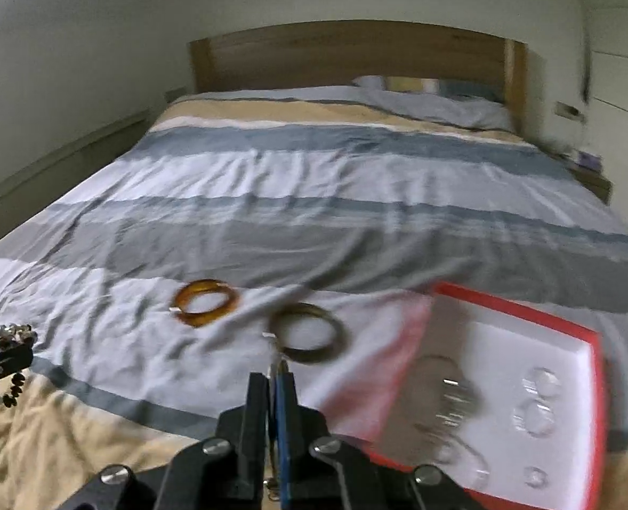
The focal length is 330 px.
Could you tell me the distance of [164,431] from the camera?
0.756 feet

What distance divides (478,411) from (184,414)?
265 millimetres

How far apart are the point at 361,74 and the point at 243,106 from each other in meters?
0.646

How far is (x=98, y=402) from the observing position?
0.251 metres

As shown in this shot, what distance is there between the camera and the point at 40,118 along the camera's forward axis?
106.5 centimetres

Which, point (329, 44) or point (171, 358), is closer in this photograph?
point (171, 358)

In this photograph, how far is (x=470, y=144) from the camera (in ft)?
3.263

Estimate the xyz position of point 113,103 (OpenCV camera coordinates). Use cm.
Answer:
(-113.8, -95.3, 153.5)

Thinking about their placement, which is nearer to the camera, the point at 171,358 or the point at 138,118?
the point at 171,358

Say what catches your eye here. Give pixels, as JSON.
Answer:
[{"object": "amber bangle", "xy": [206, 304]}, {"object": "olive bangle", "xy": [310, 334]}, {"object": "thin silver bangle", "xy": [278, 367]}, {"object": "red box", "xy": [596, 390]}]

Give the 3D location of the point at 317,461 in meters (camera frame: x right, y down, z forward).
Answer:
(0.002, 0.052, 0.072)

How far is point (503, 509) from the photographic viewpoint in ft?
0.497

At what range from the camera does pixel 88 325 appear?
0.337m

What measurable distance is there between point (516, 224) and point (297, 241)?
400 mm

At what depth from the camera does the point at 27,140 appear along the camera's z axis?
1.017 metres

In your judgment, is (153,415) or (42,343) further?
(42,343)

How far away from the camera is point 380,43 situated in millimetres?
1405

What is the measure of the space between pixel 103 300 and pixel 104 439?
22.0cm
